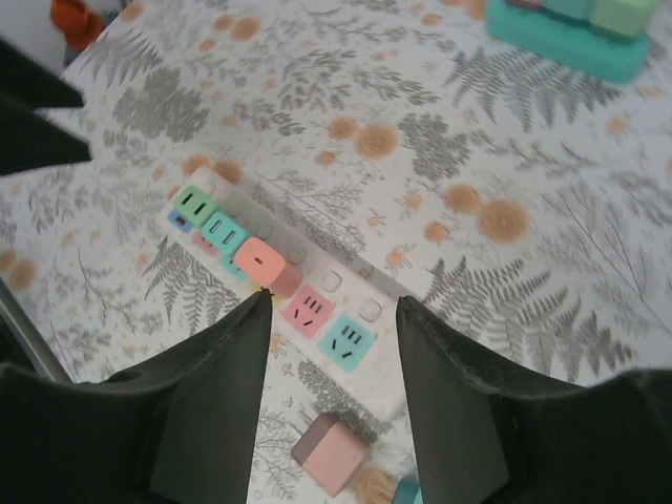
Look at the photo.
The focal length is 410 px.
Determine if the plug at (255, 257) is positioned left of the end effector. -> Yes
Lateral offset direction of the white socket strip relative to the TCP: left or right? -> right
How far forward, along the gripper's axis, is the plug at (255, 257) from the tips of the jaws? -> Around 4.8 inches forward.
